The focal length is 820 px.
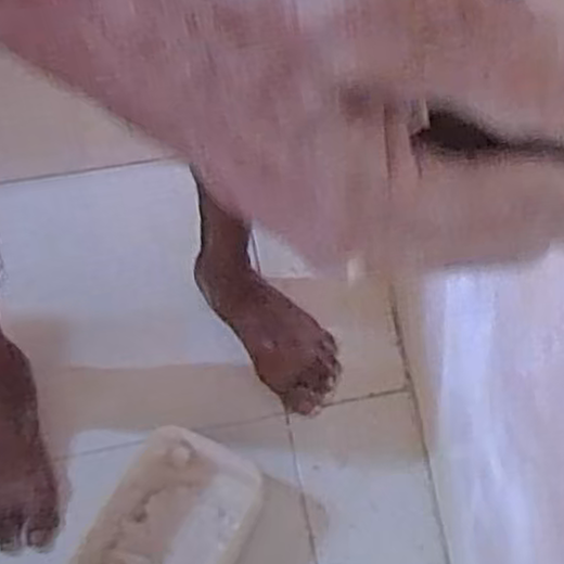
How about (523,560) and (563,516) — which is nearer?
(563,516)

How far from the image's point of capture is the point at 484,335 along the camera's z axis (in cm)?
57.9

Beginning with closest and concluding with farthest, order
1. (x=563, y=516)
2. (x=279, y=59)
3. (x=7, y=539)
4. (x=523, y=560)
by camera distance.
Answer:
(x=279, y=59), (x=563, y=516), (x=523, y=560), (x=7, y=539)

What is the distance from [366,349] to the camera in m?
1.001

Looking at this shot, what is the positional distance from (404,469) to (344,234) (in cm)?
82.7

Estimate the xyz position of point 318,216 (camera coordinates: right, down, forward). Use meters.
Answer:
(0.007, -0.013, 0.161)

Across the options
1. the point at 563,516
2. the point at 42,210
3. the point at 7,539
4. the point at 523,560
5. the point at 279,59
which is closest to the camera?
the point at 279,59

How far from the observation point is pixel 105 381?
3.290ft

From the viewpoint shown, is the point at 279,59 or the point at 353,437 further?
the point at 353,437

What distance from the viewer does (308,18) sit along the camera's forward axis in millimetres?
152

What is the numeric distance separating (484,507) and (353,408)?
34.5 cm

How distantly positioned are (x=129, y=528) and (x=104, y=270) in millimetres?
318

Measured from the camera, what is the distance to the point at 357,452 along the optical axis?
953mm

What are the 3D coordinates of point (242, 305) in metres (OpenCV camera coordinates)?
(-0.044, 0.029, 0.985)

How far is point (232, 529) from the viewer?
35.09 inches

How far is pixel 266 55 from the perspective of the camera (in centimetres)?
15.5

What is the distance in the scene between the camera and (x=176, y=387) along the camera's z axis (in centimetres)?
103.9

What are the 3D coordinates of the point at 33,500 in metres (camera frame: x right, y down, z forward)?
(-0.266, 0.239, 0.919)

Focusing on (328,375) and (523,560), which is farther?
(328,375)

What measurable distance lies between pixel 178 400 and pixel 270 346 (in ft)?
0.472

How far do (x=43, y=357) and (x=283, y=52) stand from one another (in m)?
0.862

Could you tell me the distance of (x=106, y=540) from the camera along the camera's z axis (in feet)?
2.856
